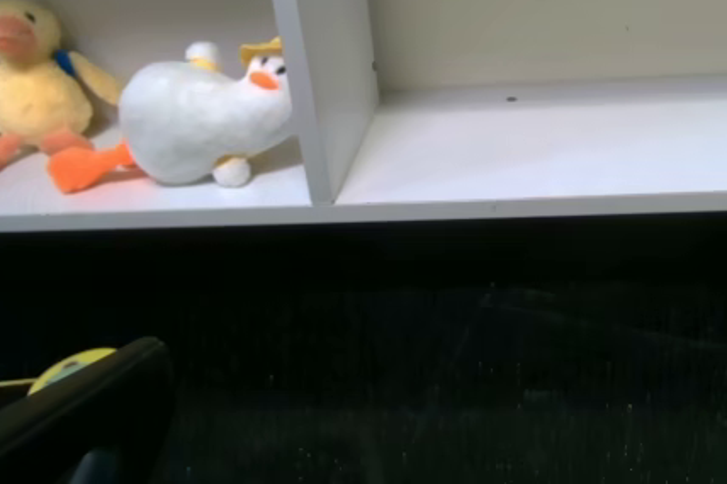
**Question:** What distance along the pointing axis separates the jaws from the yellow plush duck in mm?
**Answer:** 309 mm

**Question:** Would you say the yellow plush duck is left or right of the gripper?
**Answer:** left

